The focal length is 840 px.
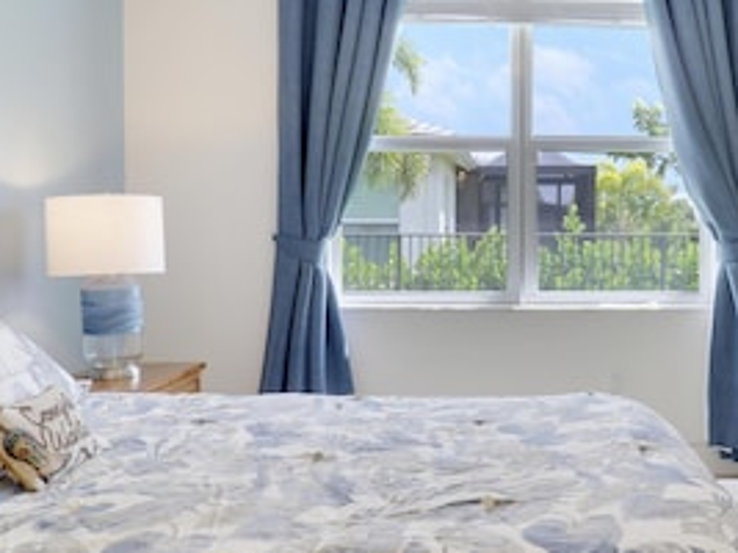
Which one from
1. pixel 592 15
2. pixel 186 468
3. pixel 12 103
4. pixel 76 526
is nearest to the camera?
pixel 76 526

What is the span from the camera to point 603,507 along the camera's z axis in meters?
1.32

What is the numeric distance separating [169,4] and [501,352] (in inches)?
85.3

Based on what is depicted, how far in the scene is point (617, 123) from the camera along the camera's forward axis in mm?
3742

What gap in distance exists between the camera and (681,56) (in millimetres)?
3439

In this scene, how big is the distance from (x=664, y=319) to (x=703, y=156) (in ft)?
2.54

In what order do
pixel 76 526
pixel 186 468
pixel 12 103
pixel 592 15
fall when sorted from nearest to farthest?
pixel 76 526
pixel 186 468
pixel 12 103
pixel 592 15

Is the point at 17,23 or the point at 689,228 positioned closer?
the point at 17,23

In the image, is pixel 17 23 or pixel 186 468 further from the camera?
pixel 17 23

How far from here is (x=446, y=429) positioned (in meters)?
1.98

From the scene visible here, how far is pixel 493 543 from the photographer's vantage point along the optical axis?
1219mm

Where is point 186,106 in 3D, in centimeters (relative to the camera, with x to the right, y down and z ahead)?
(-79, -77, 391)

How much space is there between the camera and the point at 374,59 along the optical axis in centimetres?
366

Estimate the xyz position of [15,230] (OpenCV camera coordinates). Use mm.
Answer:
(-1173, -170, 3131)

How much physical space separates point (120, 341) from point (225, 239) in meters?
0.86

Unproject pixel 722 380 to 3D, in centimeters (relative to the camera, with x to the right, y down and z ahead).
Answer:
(158, 47, 356)

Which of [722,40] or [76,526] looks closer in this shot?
[76,526]

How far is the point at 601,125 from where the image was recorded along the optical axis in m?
3.76

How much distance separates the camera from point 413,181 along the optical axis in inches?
154

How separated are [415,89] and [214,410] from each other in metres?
2.10

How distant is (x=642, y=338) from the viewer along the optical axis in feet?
12.2

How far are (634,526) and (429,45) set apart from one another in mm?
3013

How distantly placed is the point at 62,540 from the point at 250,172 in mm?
2678
